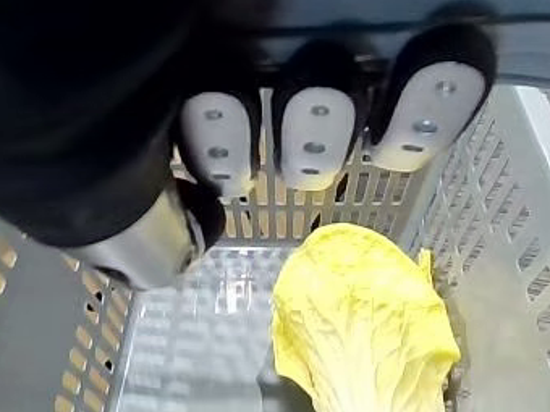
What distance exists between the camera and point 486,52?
2.88 inches

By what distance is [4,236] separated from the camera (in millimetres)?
210

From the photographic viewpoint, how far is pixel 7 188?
0.063m

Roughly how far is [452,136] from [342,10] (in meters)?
0.033

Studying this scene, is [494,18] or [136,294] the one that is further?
[136,294]

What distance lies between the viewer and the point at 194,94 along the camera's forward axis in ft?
0.253

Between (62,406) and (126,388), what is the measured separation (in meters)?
0.069

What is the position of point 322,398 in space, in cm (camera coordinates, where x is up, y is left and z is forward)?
(-9.7, -2.4, 25.2)

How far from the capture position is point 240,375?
0.316 metres

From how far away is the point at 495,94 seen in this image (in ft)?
0.726

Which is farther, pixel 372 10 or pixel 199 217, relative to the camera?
pixel 199 217

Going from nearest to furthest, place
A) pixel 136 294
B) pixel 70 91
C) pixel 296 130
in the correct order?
pixel 70 91, pixel 296 130, pixel 136 294

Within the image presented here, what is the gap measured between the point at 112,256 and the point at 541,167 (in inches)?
6.32

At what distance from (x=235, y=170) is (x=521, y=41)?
51mm

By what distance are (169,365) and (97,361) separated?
0.169 feet

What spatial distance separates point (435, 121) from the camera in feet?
0.280

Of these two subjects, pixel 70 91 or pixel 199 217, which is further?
pixel 199 217

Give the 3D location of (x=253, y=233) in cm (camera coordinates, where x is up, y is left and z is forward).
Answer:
(-2.1, 1.7, 37.1)

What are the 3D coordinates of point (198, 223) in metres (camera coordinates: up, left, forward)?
(-0.004, 0.016, 0.103)

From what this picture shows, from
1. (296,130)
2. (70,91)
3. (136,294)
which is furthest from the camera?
(136,294)

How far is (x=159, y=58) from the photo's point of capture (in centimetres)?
6.2

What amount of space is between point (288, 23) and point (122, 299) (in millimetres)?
300

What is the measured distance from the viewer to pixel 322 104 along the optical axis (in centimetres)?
7.9
